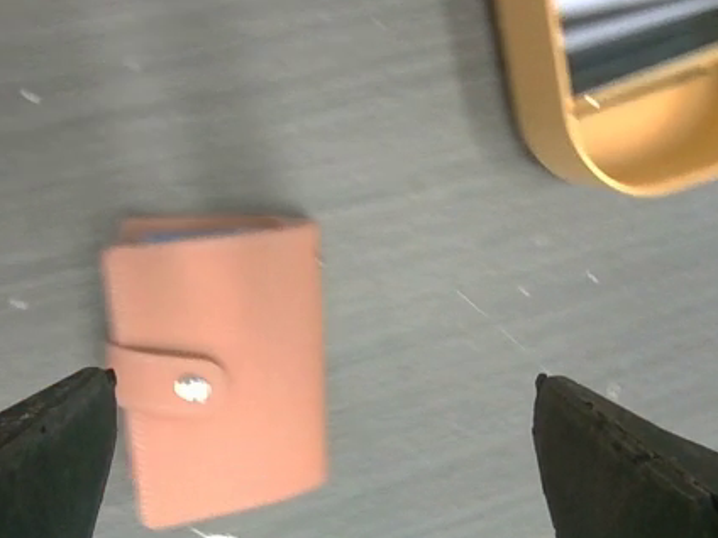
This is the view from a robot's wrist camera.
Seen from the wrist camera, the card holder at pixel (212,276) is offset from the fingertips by 1.6 inches left.
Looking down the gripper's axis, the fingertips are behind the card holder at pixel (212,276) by 3.4 inches.
